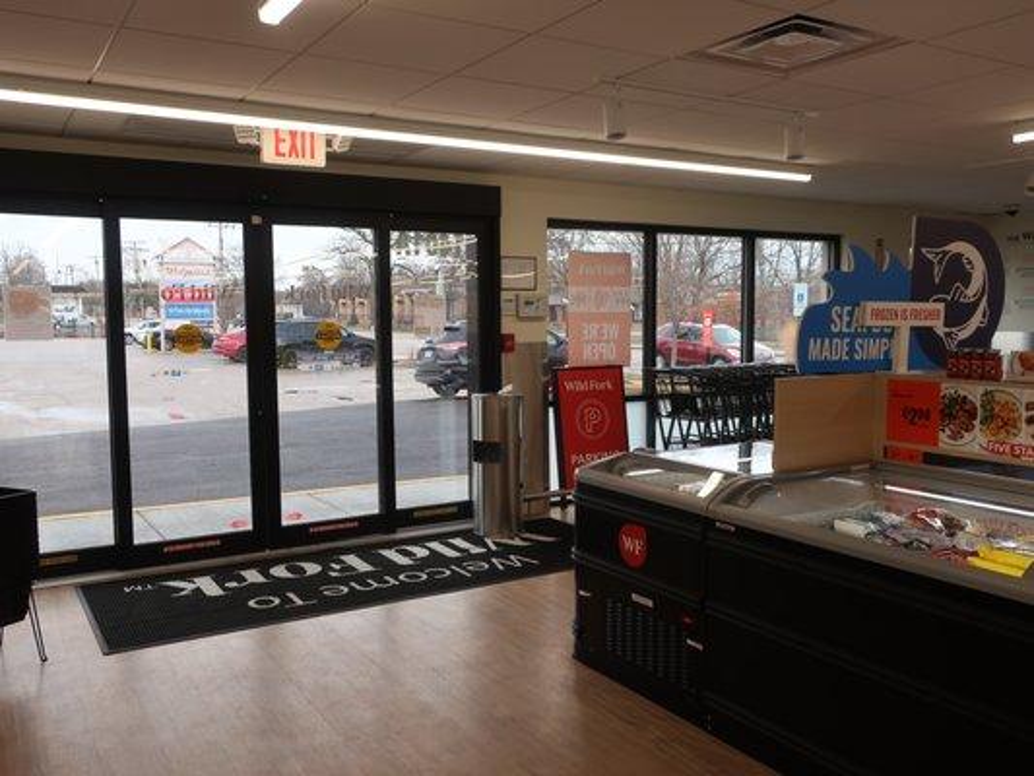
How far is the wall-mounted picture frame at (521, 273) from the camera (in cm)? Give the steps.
Edges: (501, 273), (538, 273)
Actual span: about 28.7 cm
Span in the image = 538 - 501 = 37 px
Focal length: about 890 px
Depth = focal length * actual span / span in the image = 890 * 28.7 / 37 = 690.4 cm
